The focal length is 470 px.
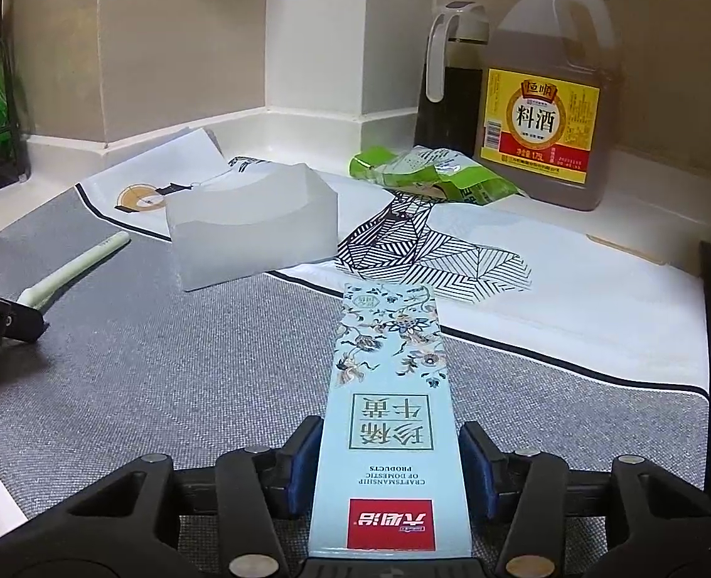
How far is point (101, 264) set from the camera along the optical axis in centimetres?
28.8

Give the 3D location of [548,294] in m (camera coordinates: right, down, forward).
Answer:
(0.103, 0.002, 0.236)

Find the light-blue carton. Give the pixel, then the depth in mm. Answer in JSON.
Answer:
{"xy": [392, 403], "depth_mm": 125}

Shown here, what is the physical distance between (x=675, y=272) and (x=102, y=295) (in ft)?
1.17

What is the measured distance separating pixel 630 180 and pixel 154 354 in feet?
1.62

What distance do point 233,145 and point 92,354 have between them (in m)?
0.38

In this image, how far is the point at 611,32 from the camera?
35.7 centimetres

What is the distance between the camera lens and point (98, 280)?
0.27 meters

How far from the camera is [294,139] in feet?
1.78

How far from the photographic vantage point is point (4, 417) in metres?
0.14

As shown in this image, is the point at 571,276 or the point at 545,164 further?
the point at 545,164

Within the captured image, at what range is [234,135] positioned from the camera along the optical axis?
20.56 inches

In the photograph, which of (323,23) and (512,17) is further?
(323,23)

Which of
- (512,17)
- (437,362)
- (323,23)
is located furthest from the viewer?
(323,23)

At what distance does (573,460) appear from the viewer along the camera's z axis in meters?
0.14

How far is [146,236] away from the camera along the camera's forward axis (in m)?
0.33

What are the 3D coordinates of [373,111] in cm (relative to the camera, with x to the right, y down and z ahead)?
(1.7, -20.2, 50.7)

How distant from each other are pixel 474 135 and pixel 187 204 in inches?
13.63
